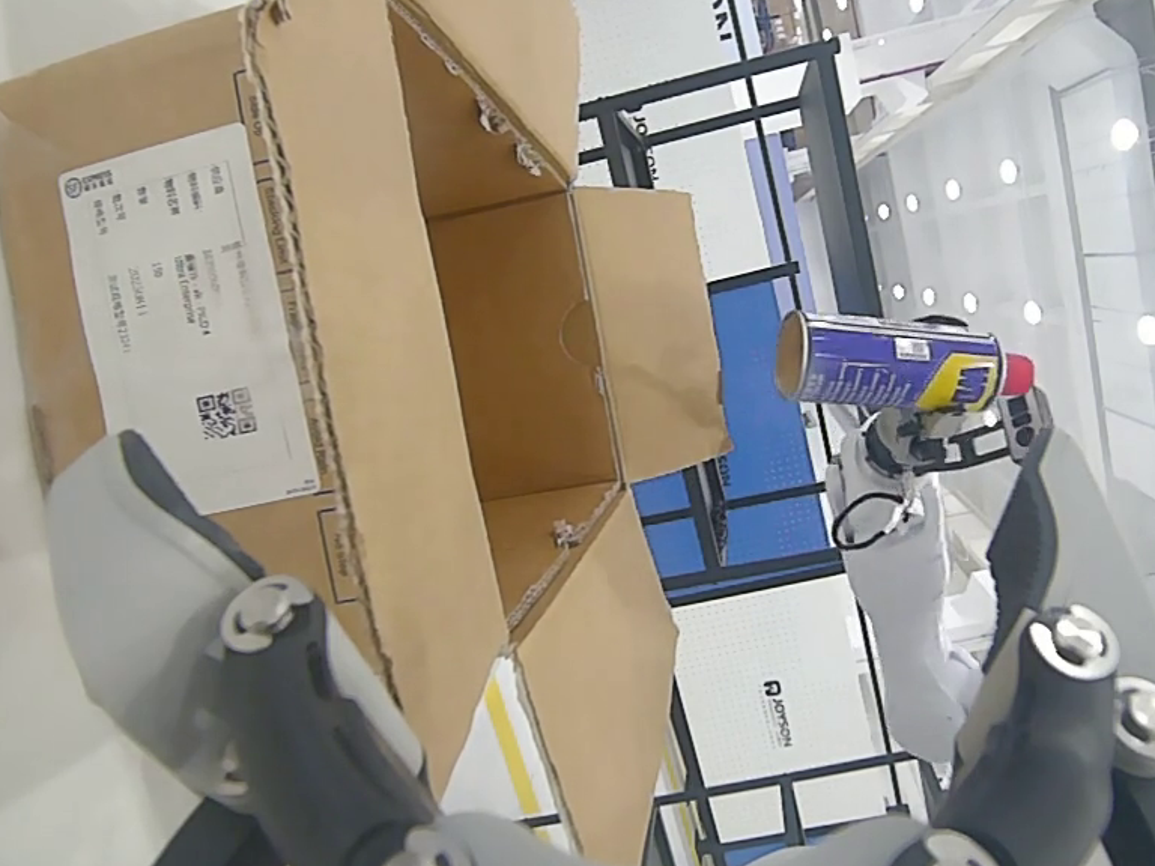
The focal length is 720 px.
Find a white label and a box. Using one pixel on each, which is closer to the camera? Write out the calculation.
White label: at (176, 284), depth: about 24.3 cm
Box: at (297, 235), depth: about 12.1 cm
Compare the depths: 12.1 < 24.3
Closer: box
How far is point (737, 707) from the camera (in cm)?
360.0
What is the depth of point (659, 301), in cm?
59.1
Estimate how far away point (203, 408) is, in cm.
24.5
